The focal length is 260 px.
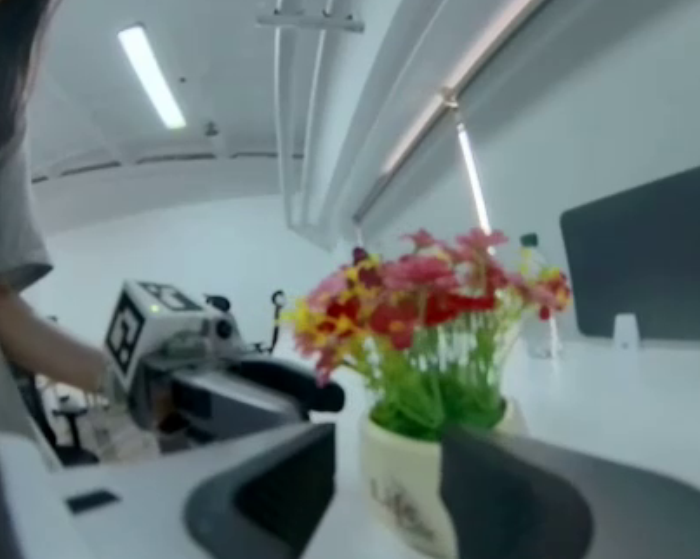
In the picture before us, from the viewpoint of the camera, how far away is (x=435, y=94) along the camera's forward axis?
1061mm

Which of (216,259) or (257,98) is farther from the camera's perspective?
(216,259)

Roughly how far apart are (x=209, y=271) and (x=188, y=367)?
3532 mm

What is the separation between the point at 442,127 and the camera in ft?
3.748

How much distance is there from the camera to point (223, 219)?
339.7 centimetres

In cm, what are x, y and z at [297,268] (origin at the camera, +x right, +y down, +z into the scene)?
(-69.4, -15.3, 349.2)

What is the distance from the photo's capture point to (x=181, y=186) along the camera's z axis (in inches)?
131.70

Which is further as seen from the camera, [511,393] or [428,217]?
[428,217]

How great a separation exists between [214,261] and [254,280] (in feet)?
1.925

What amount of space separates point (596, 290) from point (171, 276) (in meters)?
3.908

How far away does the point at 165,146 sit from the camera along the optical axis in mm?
3205

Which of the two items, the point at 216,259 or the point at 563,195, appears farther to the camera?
the point at 216,259

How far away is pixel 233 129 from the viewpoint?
3075mm

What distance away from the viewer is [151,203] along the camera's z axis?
3214mm

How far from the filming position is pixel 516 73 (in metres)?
0.666

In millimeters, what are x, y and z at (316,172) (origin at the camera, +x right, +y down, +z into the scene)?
(-296, -927, 2223)

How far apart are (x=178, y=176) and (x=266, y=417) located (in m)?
4.322

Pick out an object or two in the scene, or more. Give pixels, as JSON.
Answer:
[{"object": "pot", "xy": [405, 495]}]
